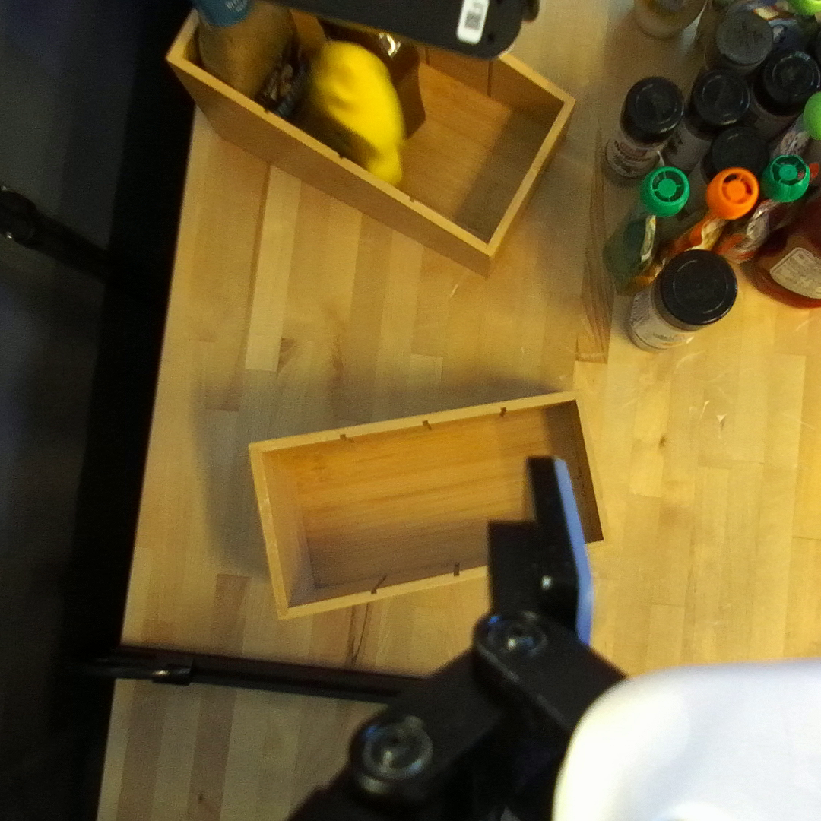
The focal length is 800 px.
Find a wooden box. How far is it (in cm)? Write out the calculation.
Position in the image: (383, 494)
Edge pixels: (263, 531), (592, 476)
Size in pixels = √((592 - 263)² + (531 - 476)²) = 334 px
Physical size ≈ 26.4 cm
Distance = focal length · physical size / size in pixels = 800 · 26.4 / 334 = 63.2 cm
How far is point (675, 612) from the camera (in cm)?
67.0
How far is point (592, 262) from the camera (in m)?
0.69
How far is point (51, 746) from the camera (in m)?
0.84
